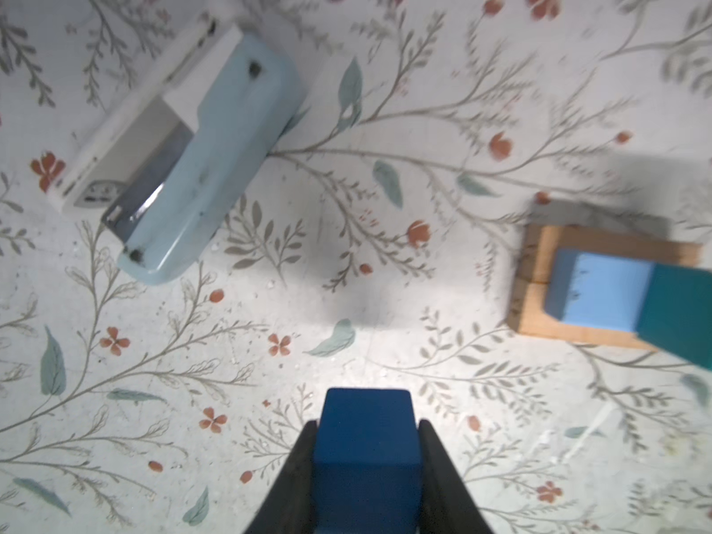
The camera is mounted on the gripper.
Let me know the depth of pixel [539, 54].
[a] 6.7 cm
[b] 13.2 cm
b
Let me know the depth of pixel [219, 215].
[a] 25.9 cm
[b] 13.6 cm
b
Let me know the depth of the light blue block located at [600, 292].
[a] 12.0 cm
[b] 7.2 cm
a
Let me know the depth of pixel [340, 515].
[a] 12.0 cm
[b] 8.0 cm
b
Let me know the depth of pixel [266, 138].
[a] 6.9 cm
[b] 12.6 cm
b
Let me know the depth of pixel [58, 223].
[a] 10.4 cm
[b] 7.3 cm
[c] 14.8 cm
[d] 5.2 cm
c
